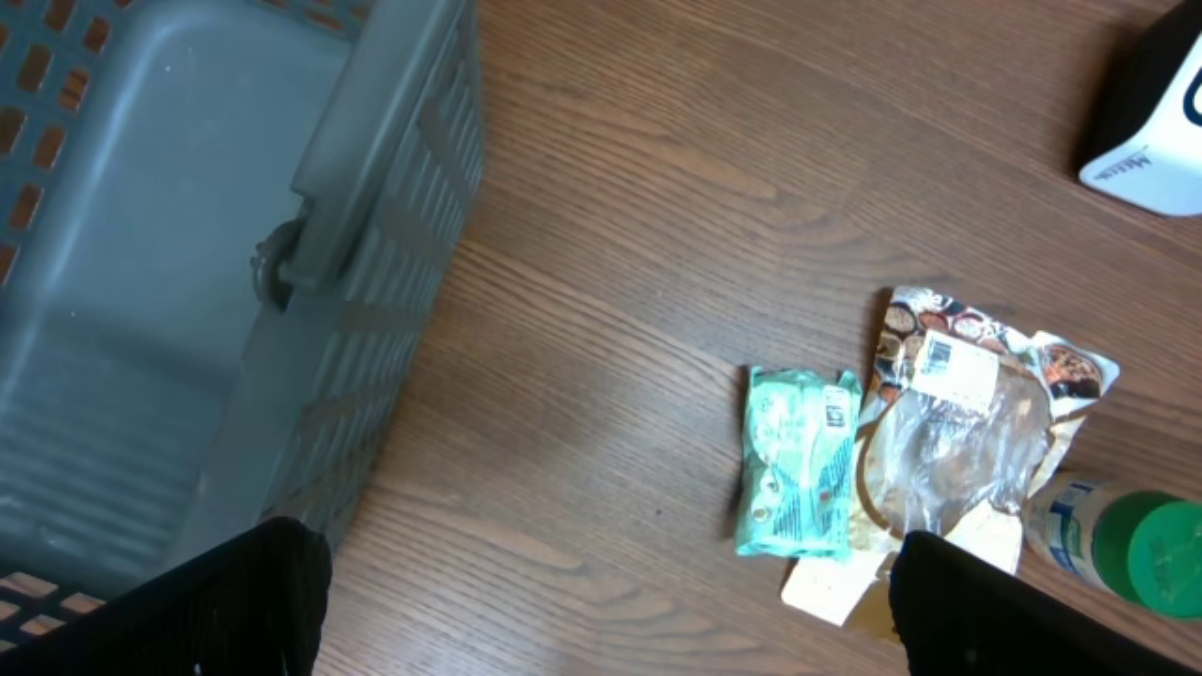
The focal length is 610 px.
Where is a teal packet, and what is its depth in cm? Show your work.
Pixel: (802, 406)
Edges: (790, 557), (806, 369)
Apparent span = sqrt((806 - 790)^2 + (557 - 369)^2) = 189 px
Physical span ≈ 11.8 cm
Distance from the camera = focal length * physical span / apparent span = 610 * 11.8 / 189 = 38.1 cm
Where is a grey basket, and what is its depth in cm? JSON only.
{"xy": [235, 132], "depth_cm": 38.2}
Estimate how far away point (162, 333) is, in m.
0.372
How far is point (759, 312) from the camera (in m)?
0.413
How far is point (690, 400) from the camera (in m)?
0.410
